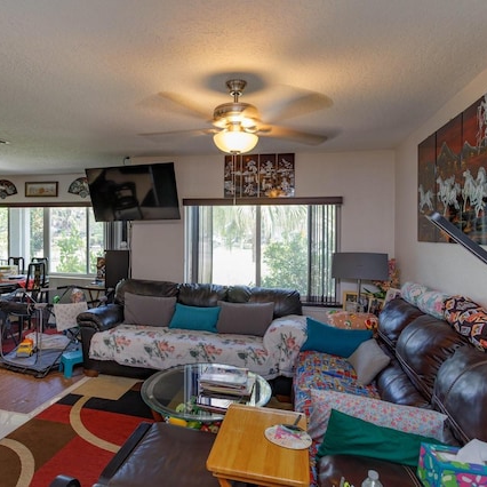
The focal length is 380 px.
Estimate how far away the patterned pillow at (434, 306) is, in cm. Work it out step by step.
Endpoints: (417, 300), (444, 306)
Actual size ≈ 18.5 cm
Size in the image = √((444 − 417)² + (306 − 300)²) = 28 px
Distance from the camera = focal length × actual size ÷ size in the image = 380 × 18.5 ÷ 28 = 251.1 cm
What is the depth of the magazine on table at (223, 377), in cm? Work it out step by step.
Endpoints: (199, 373), (249, 378)
Actual size ≈ 34.3 cm
Size in the image = √((249 − 199)² + (378 − 373)²) = 50 px
Distance from the camera = focal length × actual size ÷ size in the image = 380 × 34.3 ÷ 50 = 260.7 cm
